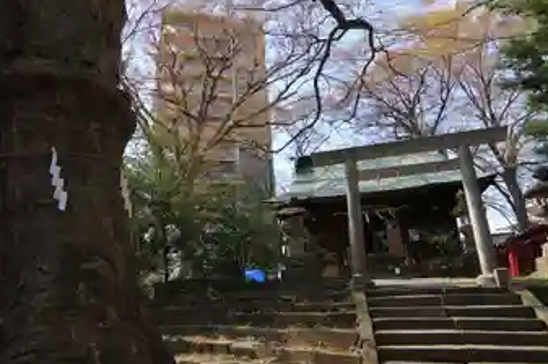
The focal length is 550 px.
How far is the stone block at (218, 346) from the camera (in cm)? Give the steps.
Edge pixels: (206, 346), (230, 347)
Actual span ≈ 33.3 cm
Span in the image = √((230 - 206)² + (347 - 346)²) = 24 px
Depth = focal length · actual span / span in the image = 550 · 33.3 / 24 = 763.1 cm
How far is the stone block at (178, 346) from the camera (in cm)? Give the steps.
Edge pixels: (165, 342), (191, 344)
Actual span ≈ 37.6 cm
Span in the image = √((191 - 165)² + (344 - 342)²) = 26 px
Depth = focal length · actual span / span in the image = 550 · 37.6 / 26 = 795.4 cm
